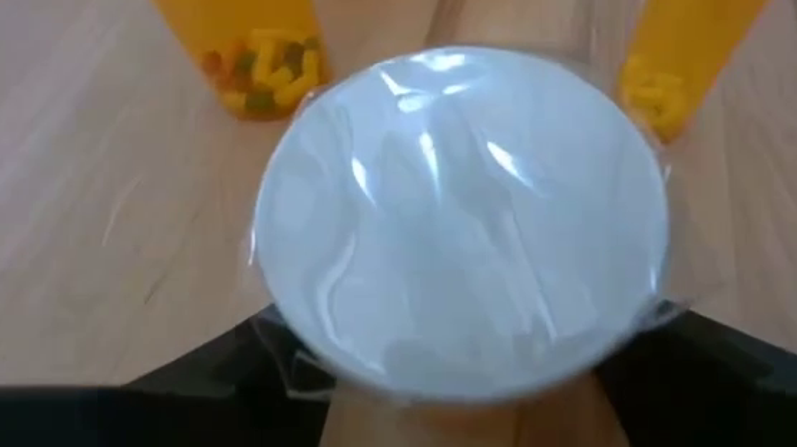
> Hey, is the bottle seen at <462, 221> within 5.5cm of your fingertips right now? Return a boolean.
true
